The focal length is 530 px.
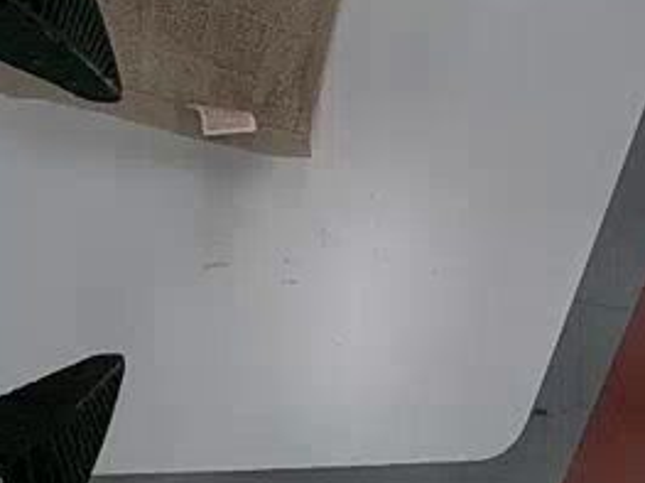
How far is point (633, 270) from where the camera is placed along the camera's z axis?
184.2 cm

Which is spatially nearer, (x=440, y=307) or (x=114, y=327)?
(x=114, y=327)

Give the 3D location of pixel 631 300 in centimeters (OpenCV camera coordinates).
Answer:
(110.5, 21.0, 188.6)

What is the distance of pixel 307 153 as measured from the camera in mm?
303

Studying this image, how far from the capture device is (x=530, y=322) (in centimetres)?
44.1

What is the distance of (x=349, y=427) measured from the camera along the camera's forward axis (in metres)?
0.390

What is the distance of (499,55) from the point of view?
1.149 ft

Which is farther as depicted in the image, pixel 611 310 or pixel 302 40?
pixel 611 310

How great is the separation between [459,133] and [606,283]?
1.698m

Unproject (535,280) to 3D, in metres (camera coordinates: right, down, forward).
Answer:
(0.173, 0.032, 0.430)

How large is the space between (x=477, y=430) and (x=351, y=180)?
25.7 cm

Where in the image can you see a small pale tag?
(224, 121)

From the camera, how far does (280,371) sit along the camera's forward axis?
13.80 inches

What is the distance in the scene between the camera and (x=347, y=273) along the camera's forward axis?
1.149 feet

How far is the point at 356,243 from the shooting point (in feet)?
1.137

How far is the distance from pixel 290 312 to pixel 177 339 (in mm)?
71

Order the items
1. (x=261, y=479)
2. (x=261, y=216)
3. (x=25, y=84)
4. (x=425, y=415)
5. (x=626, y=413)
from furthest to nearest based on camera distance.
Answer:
(x=626, y=413) → (x=261, y=479) → (x=425, y=415) → (x=261, y=216) → (x=25, y=84)

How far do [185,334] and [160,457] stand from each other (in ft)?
0.270
